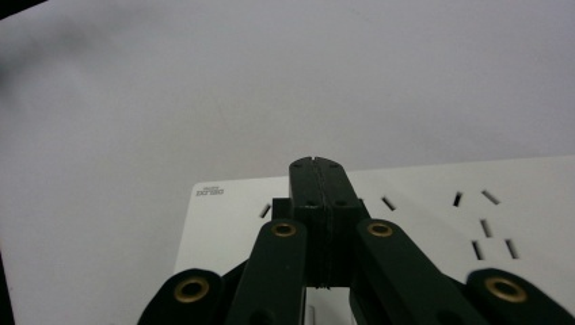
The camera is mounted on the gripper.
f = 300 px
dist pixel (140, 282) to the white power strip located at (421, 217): 15 cm
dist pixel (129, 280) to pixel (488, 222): 18 cm
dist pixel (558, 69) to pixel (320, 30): 18 cm
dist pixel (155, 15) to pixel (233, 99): 20 cm
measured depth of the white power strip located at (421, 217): 13 cm
